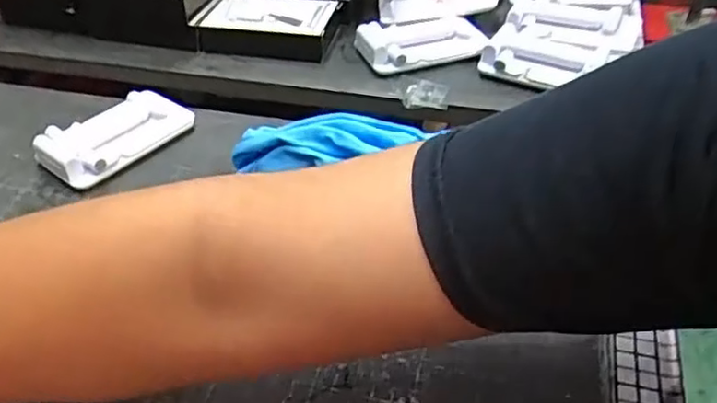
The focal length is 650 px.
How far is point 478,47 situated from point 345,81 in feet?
0.397

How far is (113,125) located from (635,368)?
381 millimetres

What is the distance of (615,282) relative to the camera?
23.3cm

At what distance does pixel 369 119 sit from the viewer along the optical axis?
41.2 cm

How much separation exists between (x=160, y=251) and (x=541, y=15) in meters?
0.459

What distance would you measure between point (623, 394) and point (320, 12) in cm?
41.0

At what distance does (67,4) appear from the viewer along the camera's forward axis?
1.965 feet

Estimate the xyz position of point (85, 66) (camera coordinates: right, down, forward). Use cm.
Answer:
(-25.1, -12.4, 58.1)

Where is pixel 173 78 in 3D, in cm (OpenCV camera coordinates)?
(-16.7, -11.1, 57.4)

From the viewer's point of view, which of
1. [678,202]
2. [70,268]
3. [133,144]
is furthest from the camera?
[133,144]

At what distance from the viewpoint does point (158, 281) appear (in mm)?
249

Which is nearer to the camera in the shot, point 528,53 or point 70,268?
point 70,268

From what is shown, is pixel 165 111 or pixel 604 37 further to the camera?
pixel 604 37

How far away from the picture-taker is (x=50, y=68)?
0.599m

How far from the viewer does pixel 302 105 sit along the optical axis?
1.826 ft

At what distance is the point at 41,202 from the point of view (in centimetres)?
44.5

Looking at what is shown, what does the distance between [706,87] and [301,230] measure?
14.3 cm

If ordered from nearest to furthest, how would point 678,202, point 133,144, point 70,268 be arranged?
1. point 678,202
2. point 70,268
3. point 133,144

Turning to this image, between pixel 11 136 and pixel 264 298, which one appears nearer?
pixel 264 298

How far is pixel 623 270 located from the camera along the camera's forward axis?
230 mm

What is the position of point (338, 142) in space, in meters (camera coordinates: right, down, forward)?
(-0.013, -0.037, 0.399)

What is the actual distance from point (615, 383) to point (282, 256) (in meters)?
0.189

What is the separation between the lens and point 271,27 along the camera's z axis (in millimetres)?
569
